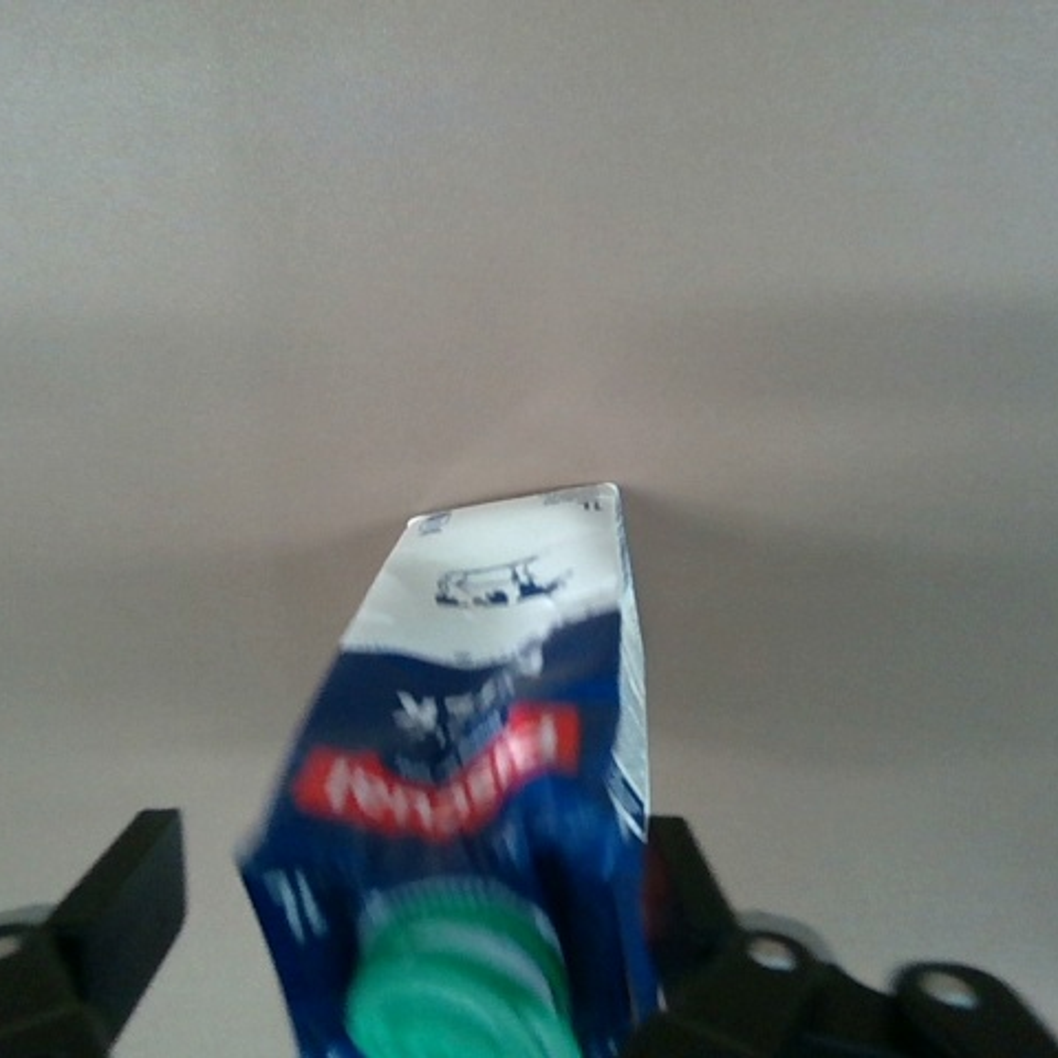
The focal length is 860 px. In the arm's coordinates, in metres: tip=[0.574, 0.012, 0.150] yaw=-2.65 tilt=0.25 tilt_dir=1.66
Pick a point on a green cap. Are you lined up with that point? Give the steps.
Green cap: pixel (459, 979)
Where the gripper would land: (421, 842)
Error right in the image ≈ 0.010 m
Error up in the image ≈ 0.002 m
Image right, in the arm's axes = (cos(yaw), sin(yaw)) = (cos(-2.65), sin(-2.65)) = (-0.882, -0.472)
Image up, in the arm's axes = (-sin(yaw), cos(yaw)) = (0.472, -0.882)
Move = error right × image right + error up × image up = 0.010 × (-0.882, -0.472) + 0.002 × (0.472, -0.882) = (-0.008, -0.006) m
Target = tip + move = (0.574, 0.012) + (-0.008, -0.006) = (0.566, 0.006) m
Length of the move = √((-0.008)² + (-0.006)²) = 0.010 m
Lined up (within 0.02 m)? 0.010 < 0.02, so yes
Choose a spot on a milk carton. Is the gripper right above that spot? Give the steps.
Milk carton: pixel (483, 770)
Where the gripper would land: (421, 842)
Error right in the image ≈ 0.012 m
Error up in the image ≈ 0.013 m
Image right, in the arm's axes = (cos(yaw), sin(yaw)) = (cos(-2.65), sin(-2.65)) = (-0.882, -0.472)
Image up, in the arm's axes = (-sin(yaw), cos(yaw)) = (0.472, -0.882)
Move = error right × image right + error up × image up = 0.012 × (-0.882, -0.472) + 0.013 × (0.472, -0.882) = (-0.004, -0.017) m
Target = tip + move = (0.574, 0.012) + (-0.004, -0.017) = (0.570, -0.005) m
Length of the move = √((-0.004)² + (-0.017)²) = 0.017 m
Lined up (within 0.02 m)? 0.017 < 0.02, so yes
